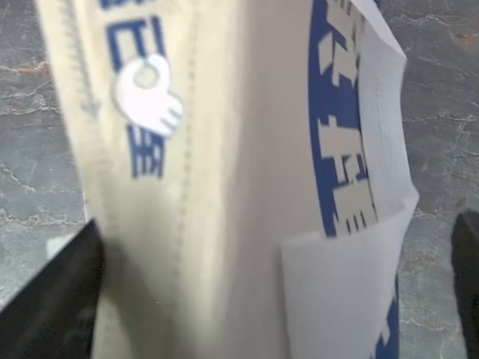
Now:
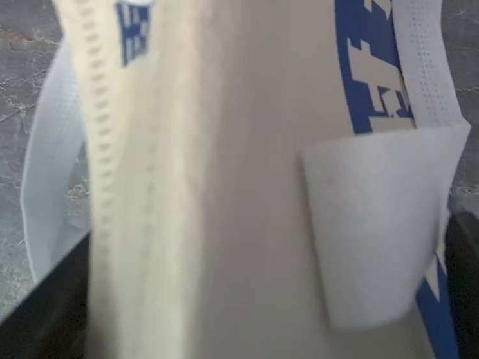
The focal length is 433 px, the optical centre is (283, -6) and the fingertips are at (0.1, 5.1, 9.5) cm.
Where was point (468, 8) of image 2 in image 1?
[414, 45]
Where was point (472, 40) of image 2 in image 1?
[417, 75]
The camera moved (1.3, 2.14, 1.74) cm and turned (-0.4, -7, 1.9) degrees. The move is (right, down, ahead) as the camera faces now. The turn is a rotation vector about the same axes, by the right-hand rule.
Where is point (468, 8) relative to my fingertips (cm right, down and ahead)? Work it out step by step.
Same point in image 1: (414, 45)
Lens distortion: small, but non-square pixels can throw off triangulation
Depth by eye: about 30.2 cm
Right of the camera = (x - centre x) * depth / focal length = (468 - 283) * 30.2 / 433 = 12.9 cm
Down from the camera = (y - centre y) * depth / focal length = (8 - (-6)) * 30.2 / 433 = 1.0 cm
From the fingertips = (right, down, depth) - fingertips = (12.9, 1.0, 30.2) - (0.1, 5.1, 9.5) = (12.8, -4.1, 20.7) cm
If I closed now, would that point be between the fingertips? no
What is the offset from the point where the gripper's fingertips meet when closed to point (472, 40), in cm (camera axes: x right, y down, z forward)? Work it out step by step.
Same point in image 1: (417, 75)
Lens distortion: small, but non-square pixels can throw off triangulation
Depth by eye: about 29.5 cm
Right of the camera: about 12.9 cm
Down from the camera: about 2.9 cm
From the fingertips = (right, down, depth) - fingertips = (12.9, 2.9, 29.5) - (0.1, 5.1, 9.5) = (12.8, -2.2, 20.0) cm
If I closed now, would that point be between the fingertips? no
